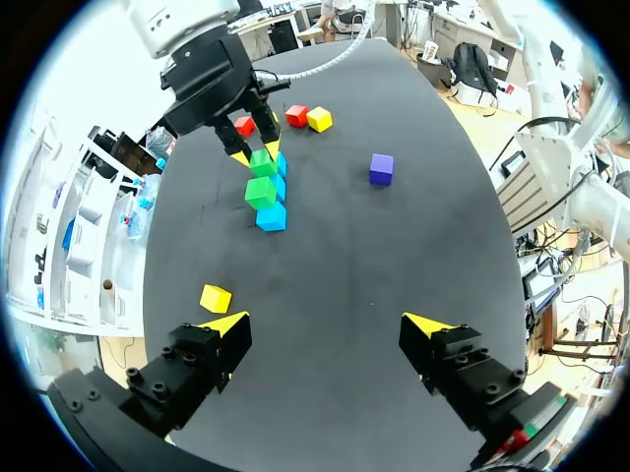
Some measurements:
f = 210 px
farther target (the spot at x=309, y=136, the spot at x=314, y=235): the spot at x=309, y=136
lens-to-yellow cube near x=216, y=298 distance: 0.239 m
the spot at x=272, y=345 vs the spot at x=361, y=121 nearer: the spot at x=272, y=345
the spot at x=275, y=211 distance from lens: 0.258 m
